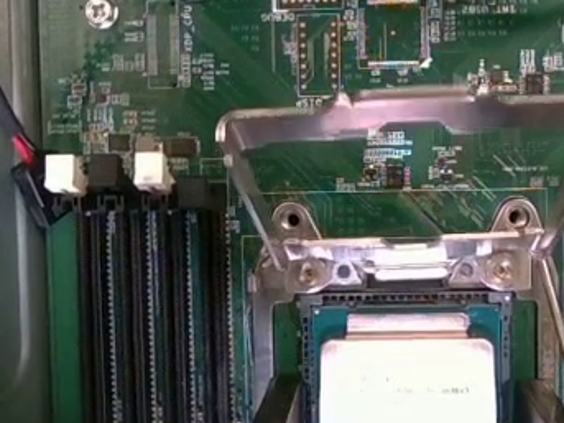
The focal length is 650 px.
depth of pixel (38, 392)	6.8 inches
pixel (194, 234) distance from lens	6.5 inches
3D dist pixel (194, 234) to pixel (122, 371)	1.6 inches
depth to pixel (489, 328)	6.0 inches
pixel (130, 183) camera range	6.1 inches
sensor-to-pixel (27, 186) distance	6.3 inches
